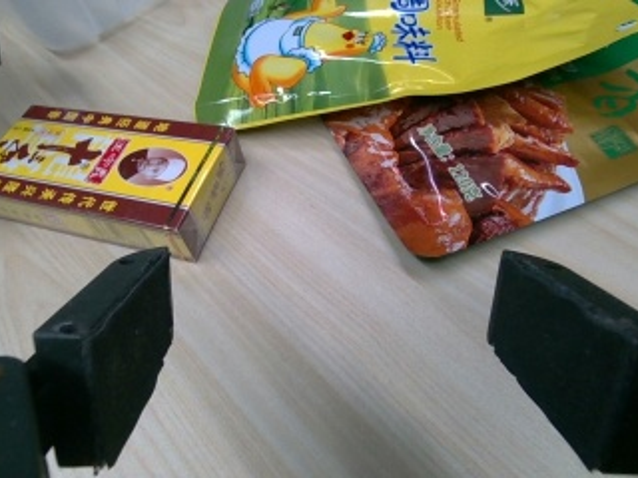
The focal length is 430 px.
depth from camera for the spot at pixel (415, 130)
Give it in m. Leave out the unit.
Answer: 0.20
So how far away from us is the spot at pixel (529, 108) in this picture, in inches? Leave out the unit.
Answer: 8
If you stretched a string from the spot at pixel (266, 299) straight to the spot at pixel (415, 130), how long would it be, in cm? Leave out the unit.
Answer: 10
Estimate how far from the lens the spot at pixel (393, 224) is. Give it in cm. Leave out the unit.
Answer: 18
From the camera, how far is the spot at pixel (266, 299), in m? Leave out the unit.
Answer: 0.17
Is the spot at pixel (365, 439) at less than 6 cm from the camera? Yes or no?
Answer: No
